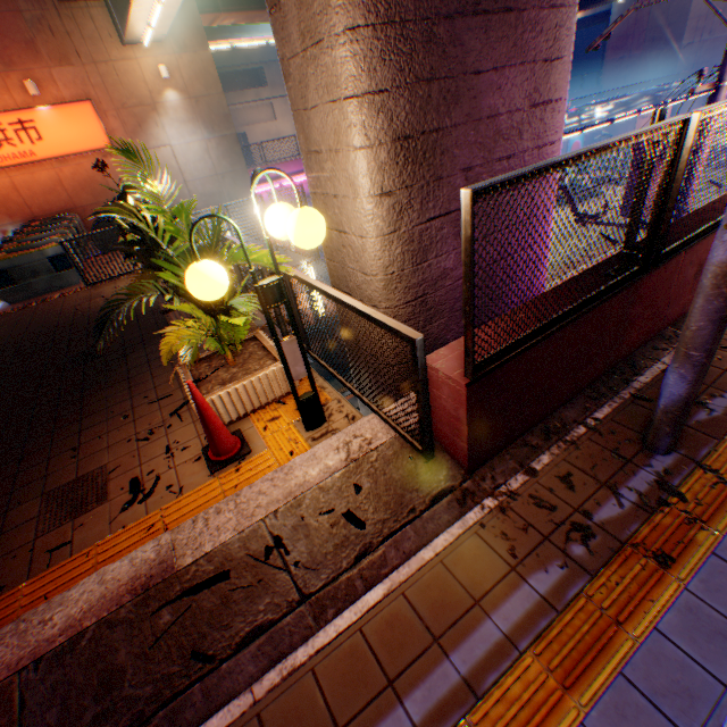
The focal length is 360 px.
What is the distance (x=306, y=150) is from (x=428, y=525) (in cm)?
391

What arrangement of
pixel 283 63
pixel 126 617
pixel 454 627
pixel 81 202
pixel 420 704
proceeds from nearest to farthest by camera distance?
pixel 420 704 < pixel 454 627 < pixel 126 617 < pixel 283 63 < pixel 81 202

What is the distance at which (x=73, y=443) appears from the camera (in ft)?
13.5

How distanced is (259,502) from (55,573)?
5.27ft

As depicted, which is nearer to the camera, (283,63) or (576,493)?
(576,493)

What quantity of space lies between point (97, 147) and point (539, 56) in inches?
689

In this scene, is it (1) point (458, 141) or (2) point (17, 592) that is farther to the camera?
(1) point (458, 141)

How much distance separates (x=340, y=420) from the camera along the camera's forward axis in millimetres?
3672

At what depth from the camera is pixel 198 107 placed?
16.0m

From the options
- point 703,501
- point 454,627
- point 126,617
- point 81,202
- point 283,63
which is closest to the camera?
point 454,627

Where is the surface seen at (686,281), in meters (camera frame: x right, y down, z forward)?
(3.55, -0.90, 3.99)

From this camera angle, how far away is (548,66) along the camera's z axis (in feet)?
12.7

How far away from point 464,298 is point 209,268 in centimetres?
169

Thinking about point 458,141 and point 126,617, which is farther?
point 458,141

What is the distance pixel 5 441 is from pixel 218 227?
3.87 meters

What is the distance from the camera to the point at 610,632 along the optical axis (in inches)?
81.7

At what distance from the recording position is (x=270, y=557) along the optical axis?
263 centimetres

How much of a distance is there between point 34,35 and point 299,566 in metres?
19.9

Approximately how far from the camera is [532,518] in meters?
2.70

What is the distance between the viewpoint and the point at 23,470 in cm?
387

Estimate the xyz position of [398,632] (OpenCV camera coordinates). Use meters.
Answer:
(0.22, 1.67, 2.26)

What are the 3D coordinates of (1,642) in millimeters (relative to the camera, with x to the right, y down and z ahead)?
(-2364, 1822, 2375)

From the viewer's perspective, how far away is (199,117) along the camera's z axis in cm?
1617
